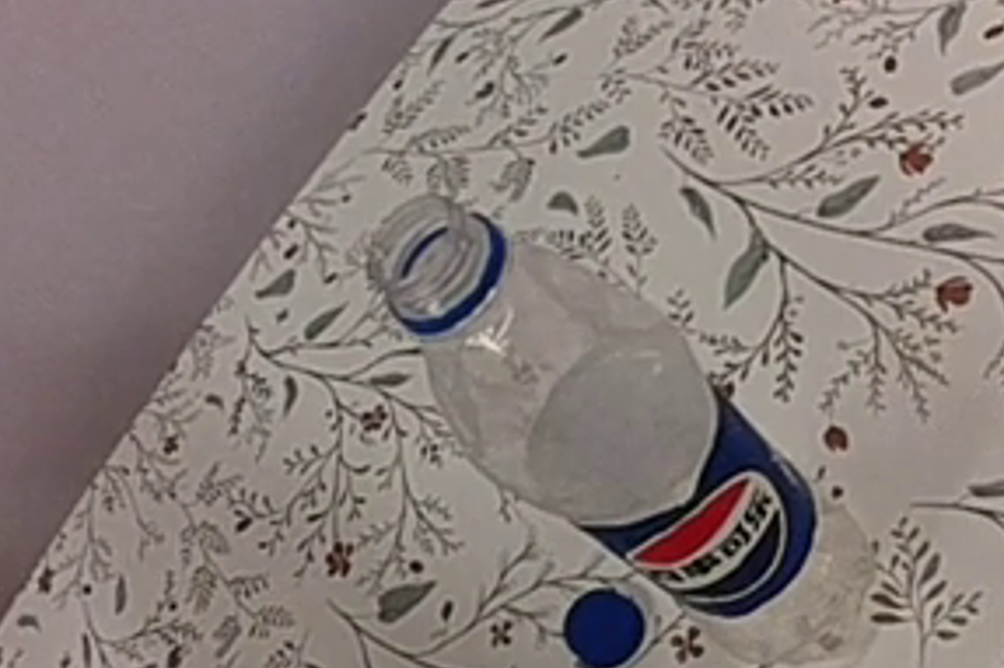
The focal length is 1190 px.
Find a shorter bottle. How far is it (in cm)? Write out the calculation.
Position in the image: (578, 393)
Endpoints: (564, 517), (688, 343)
Size in the image = sqrt((688 - 564)^2 + (517 - 343)^2) = 214 px
Real size: about 5.4 cm
Distance = focal length * real size / size in the image = 1190 * 5.4 / 214 = 30.0 cm
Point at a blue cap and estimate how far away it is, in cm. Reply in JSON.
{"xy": [610, 627], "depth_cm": 44.2}
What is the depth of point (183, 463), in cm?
64.1
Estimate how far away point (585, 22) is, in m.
0.685
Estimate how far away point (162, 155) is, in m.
0.721
